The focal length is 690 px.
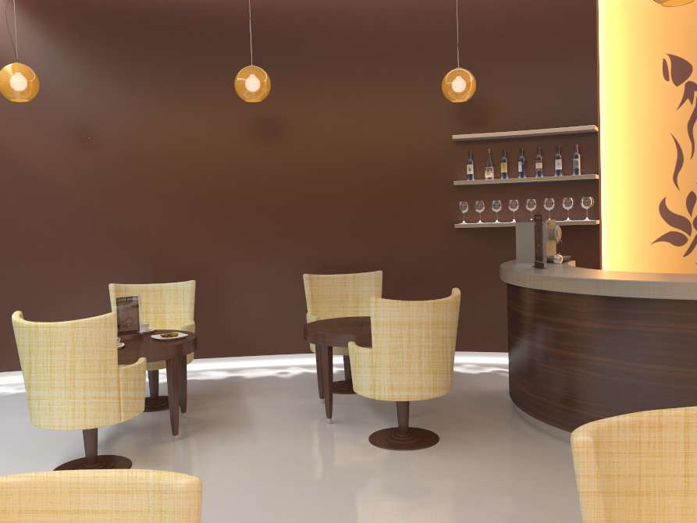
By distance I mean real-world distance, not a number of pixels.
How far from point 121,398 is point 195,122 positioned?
3.68m

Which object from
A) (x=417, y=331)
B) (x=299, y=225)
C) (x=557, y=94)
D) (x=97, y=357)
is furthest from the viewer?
(x=299, y=225)

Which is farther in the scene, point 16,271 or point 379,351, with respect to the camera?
point 16,271

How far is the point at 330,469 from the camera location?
4210 millimetres

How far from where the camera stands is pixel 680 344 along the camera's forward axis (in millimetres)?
3969

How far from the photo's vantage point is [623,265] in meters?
7.25

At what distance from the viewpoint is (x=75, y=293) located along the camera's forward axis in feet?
22.6

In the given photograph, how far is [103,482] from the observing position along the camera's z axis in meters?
1.50

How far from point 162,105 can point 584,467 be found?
20.5 feet

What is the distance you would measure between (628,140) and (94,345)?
222 inches

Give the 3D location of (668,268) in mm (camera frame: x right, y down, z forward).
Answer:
(3207, 73, 6995)

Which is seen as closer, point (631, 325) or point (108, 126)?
point (631, 325)

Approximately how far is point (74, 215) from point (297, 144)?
7.70ft

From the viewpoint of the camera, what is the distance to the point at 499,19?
22.3 ft

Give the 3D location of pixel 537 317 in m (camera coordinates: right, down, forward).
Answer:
(1.28, 0.38, 4.73)

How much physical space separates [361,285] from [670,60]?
3.78m

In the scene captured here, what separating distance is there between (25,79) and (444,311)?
141 inches

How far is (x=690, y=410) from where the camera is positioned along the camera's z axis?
73.3 inches

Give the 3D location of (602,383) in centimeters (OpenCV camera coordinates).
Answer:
(156, 75, 428)

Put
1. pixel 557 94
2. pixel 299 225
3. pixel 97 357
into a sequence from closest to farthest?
pixel 97 357 → pixel 557 94 → pixel 299 225

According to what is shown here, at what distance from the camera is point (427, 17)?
695cm

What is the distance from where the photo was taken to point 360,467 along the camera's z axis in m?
4.22

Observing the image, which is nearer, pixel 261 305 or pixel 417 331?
pixel 417 331
